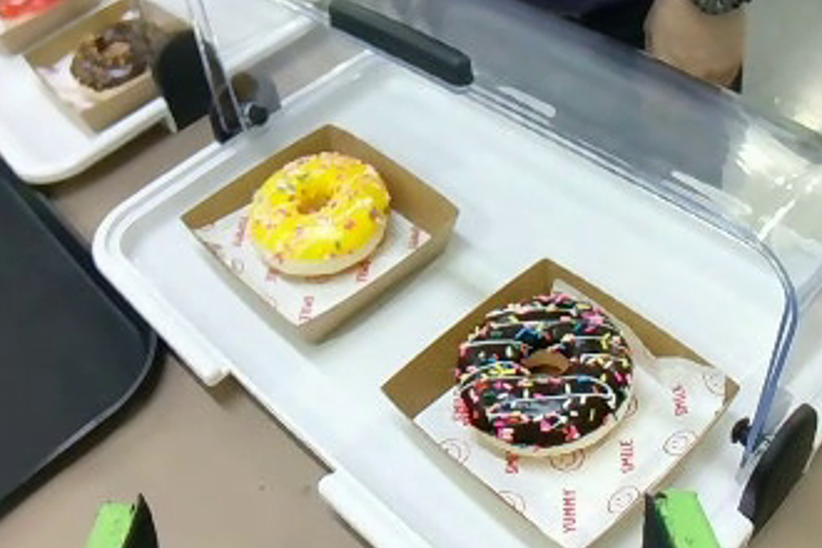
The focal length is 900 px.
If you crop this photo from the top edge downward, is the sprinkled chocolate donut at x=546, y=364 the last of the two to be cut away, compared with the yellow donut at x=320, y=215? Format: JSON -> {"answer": "yes"}
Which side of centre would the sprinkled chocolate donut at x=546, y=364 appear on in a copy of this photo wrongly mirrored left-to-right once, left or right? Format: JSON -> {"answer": "left"}
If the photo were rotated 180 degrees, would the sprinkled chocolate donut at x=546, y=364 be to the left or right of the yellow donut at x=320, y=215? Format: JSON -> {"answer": "left"}
